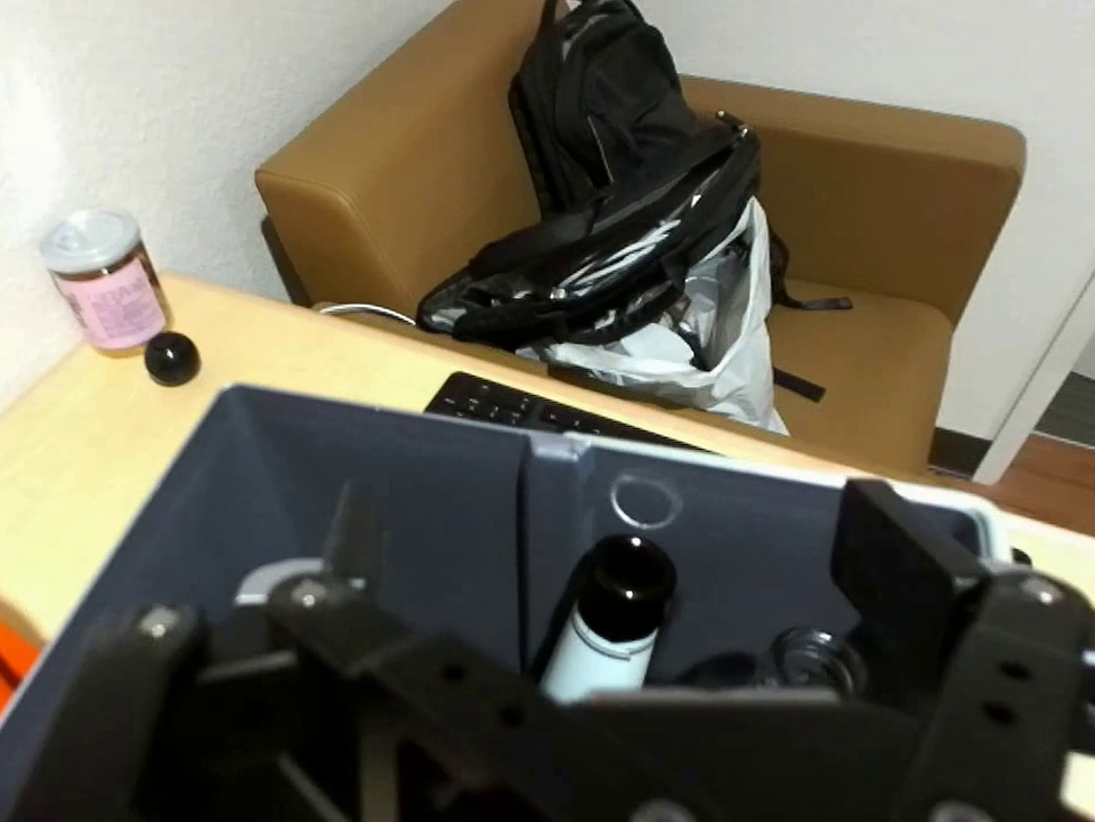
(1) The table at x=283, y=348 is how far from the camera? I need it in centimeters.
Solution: 79.2
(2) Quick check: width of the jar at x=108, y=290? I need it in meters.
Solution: 0.081
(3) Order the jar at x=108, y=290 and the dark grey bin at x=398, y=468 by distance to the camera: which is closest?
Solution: dark grey bin
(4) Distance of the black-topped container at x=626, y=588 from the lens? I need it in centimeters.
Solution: 23.0
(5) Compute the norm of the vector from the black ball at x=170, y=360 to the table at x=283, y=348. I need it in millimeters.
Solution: 102
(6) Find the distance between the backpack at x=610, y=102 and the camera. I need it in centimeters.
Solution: 100.8
